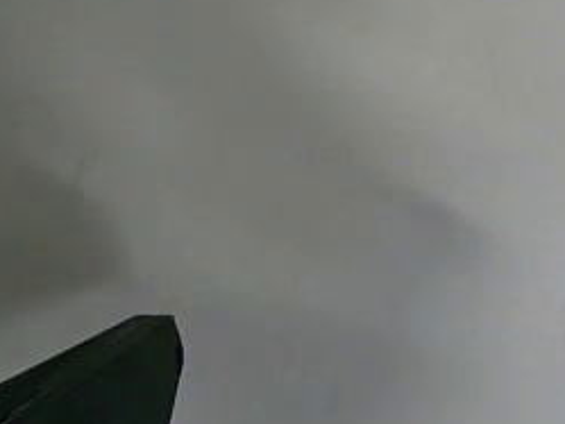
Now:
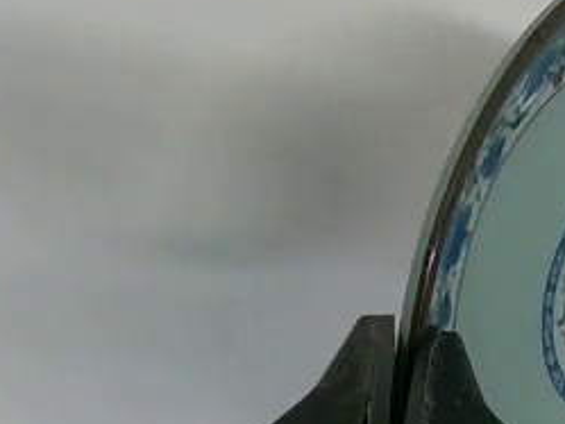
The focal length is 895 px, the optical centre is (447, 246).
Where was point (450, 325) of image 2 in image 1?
moved
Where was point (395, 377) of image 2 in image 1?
on the gripper
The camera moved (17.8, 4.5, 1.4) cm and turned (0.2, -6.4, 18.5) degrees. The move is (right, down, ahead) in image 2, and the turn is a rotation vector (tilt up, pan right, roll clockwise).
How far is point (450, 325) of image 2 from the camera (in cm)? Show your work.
In image 1: it moved, so can't triangulate
Depth ≈ 15.5 cm
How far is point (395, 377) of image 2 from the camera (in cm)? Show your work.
In image 1: it moves with the camera, so can't triangulate
Depth ≈ 12.0 cm
